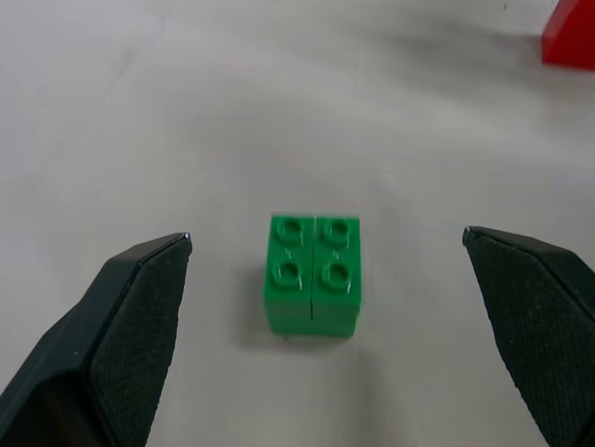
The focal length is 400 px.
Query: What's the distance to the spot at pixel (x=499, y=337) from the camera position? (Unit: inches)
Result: 3.4 inches
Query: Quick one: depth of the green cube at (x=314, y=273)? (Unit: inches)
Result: 5.2 inches
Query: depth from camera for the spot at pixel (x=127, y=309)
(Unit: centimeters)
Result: 6.5 centimeters
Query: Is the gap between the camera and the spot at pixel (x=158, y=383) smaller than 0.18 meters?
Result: yes
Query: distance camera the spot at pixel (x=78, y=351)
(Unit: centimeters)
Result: 5.6 centimeters
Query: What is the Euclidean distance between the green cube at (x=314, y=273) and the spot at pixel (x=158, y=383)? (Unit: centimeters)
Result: 6.6 centimeters
